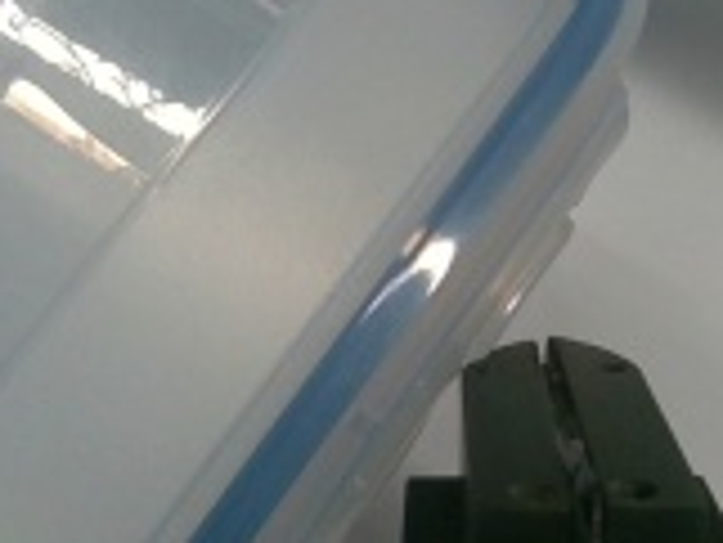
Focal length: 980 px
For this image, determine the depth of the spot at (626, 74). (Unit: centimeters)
17 centimeters
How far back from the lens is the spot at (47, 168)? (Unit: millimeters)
172 millimeters
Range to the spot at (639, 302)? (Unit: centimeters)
16 centimeters
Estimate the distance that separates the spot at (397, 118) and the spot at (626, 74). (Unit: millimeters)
41 millimeters
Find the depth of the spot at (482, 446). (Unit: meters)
0.09 meters
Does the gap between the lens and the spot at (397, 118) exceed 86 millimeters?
yep
